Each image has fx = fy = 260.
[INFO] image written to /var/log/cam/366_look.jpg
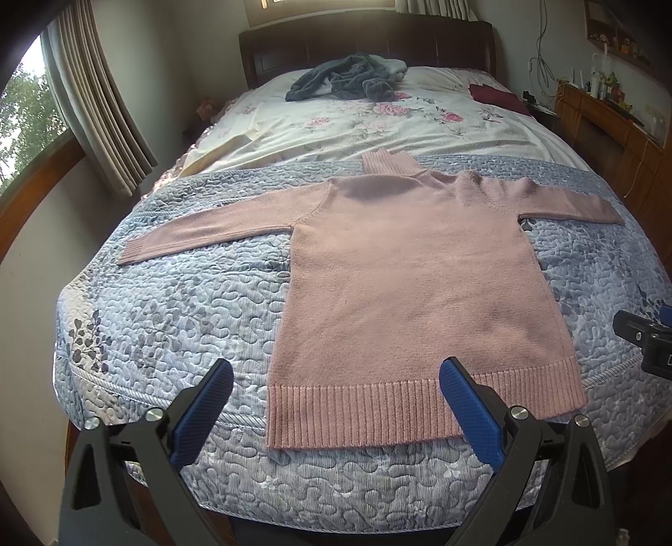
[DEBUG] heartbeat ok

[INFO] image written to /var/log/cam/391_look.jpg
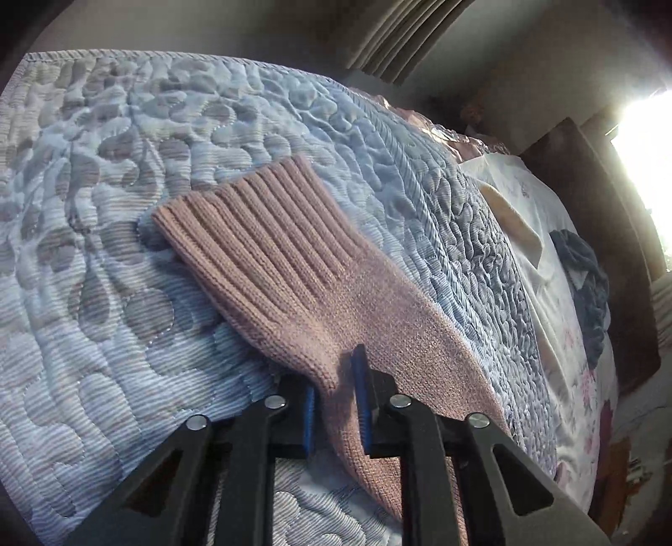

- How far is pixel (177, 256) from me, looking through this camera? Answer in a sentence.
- The camera is 9.2cm from pixel (177, 256).
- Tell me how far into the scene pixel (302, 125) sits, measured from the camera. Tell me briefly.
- About 15.8cm from the camera.
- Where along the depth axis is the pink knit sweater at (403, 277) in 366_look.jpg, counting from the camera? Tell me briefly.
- Roughly 38.5cm from the viewpoint.
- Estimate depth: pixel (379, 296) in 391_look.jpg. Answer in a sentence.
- It's about 13.9cm away.
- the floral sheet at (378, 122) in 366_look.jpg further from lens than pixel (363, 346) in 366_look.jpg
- yes
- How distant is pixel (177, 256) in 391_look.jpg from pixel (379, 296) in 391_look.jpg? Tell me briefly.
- Around 10.2cm.
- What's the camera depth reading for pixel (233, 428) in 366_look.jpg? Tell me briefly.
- About 27.4cm from the camera.
